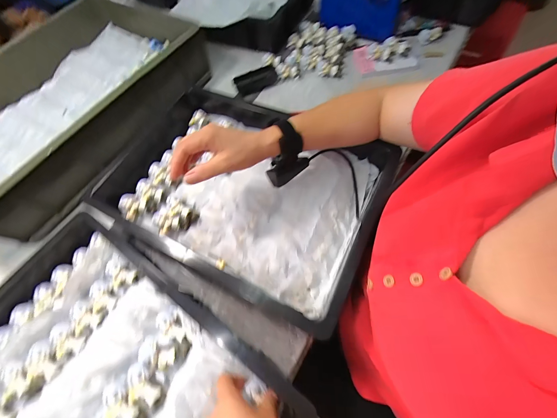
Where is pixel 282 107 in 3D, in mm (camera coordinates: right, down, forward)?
(11, -253, 599)

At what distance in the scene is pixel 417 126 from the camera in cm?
29.0

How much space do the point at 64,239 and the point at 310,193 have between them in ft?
1.376

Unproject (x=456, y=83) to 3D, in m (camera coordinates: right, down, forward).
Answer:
(0.196, -0.137, 0.264)

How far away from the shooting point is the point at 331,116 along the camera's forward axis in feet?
1.181

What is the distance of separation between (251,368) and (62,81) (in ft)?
2.678

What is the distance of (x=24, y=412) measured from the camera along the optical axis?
29.5 centimetres

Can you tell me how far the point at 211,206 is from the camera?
44.4 centimetres

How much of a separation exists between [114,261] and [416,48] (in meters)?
0.731

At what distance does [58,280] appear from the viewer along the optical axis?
372 millimetres

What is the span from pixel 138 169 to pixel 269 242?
0.309 metres

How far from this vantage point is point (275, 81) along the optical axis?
1.961ft

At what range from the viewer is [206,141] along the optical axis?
30.9 centimetres

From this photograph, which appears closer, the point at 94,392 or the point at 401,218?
the point at 401,218

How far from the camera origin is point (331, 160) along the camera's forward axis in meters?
0.434

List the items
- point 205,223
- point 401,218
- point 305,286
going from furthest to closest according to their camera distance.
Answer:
point 205,223 → point 305,286 → point 401,218

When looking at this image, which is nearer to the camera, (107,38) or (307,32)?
(307,32)

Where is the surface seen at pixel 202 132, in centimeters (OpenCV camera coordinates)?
(-9.8, -9.9, 31.0)

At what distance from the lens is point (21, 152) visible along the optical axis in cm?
52.5

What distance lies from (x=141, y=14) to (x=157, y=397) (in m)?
0.798

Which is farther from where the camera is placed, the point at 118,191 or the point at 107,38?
the point at 107,38

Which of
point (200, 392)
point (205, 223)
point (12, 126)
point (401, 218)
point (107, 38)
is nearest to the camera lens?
point (401, 218)

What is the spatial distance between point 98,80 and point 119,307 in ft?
1.950
